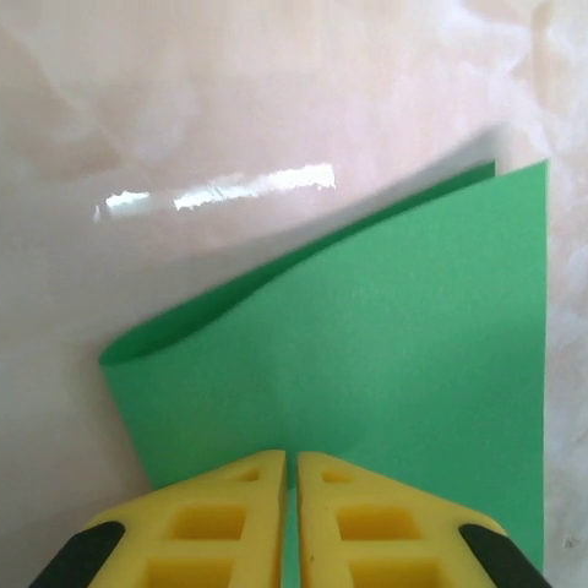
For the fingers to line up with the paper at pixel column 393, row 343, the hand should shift 22 mm to the right.
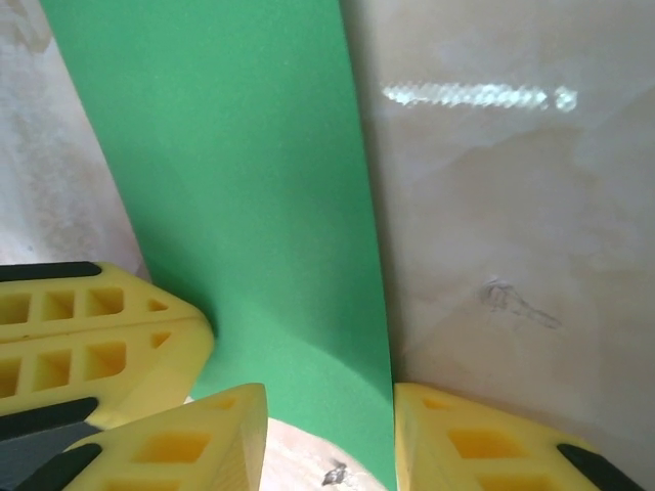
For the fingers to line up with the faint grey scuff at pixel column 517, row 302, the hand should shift 33 mm to the right.
